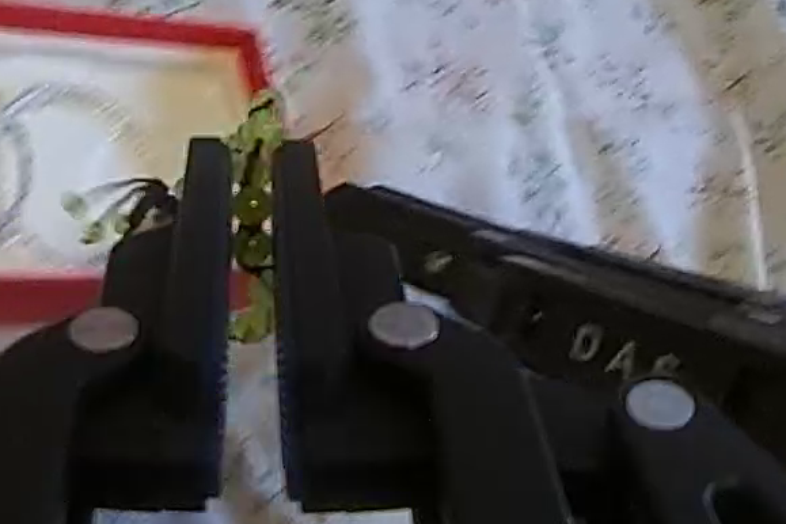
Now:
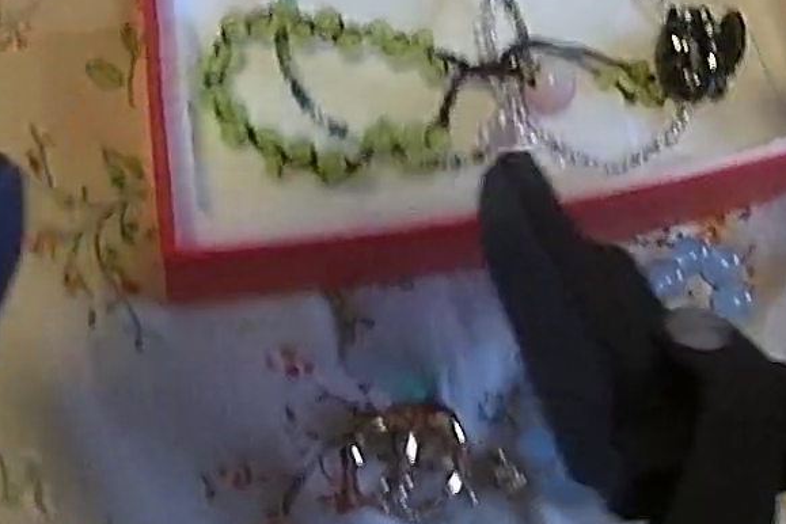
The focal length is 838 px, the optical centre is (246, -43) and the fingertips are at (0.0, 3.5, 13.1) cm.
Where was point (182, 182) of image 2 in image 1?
out of view
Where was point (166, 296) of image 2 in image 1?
out of view
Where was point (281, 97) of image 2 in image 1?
out of view
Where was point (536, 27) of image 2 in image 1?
[34, 154]
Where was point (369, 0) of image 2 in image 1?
out of view
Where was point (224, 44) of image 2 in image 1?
out of view
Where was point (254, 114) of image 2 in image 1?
out of view
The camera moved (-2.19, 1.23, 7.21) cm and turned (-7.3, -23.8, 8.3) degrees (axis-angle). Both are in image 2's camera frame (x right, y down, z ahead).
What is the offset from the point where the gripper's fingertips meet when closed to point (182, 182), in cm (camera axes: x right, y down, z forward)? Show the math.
In image 1: out of view, so can't triangulate
Depth by eye ≈ 15.9 cm
Right of the camera ≈ -1.3 cm
Down from the camera ≈ 4.4 cm
Offset = (right, down, depth) − fingertips = (-1.3, 4.4, 15.9) − (0.0, 3.5, 13.1) = (-1.3, 0.9, 2.8) cm
Between the fingers? no
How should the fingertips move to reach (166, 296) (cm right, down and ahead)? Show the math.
In image 1: out of view, so can't triangulate
Depth by eye ≈ 18.4 cm
Right of the camera ≈ -1.9 cm
Down from the camera ≈ 7.9 cm
Offset = (right, down, depth) − fingertips = (-1.9, 7.9, 18.4) − (0.0, 3.5, 13.1) = (-1.9, 4.4, 5.3) cm
Between the fingers? no
